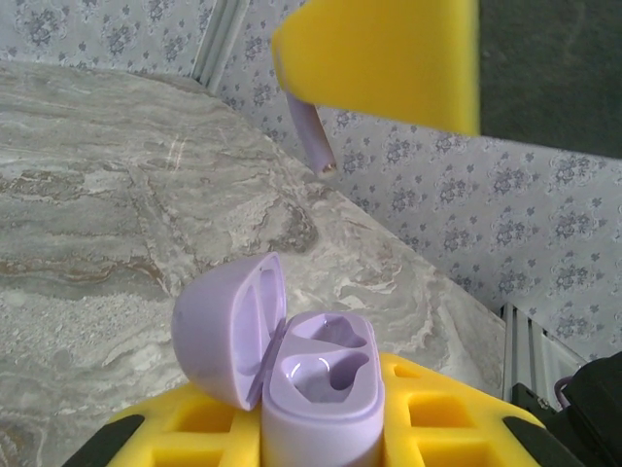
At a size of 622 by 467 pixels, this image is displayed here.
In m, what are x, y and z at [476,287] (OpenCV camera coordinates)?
(0.287, 0.095, 0.677)

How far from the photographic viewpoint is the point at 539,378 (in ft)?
1.677

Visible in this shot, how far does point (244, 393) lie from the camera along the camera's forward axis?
0.061 metres

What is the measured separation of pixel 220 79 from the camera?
0.795 meters

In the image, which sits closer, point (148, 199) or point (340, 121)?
point (148, 199)

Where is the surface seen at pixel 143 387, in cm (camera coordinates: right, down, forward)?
(-11.4, 10.2, 25.1)

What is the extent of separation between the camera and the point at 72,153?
0.392 metres

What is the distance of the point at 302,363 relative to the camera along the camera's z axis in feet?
0.233

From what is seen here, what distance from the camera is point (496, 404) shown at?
65mm

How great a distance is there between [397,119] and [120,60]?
70.1 cm

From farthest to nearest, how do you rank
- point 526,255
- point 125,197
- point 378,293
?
point 526,255, point 378,293, point 125,197

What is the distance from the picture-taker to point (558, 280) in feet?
2.020

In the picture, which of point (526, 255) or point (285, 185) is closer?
point (285, 185)

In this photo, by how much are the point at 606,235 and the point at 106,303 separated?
2.174 feet

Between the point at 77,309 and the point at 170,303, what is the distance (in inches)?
2.64

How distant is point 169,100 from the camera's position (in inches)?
23.66

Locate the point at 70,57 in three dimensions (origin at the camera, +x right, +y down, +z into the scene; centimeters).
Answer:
(-36.1, -25.9, 55.5)

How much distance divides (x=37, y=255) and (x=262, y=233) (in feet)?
0.734

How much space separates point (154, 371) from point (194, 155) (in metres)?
0.324

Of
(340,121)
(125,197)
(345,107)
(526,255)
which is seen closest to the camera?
(345,107)

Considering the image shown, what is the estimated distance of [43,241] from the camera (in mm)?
297

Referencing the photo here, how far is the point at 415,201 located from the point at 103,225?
1.664ft
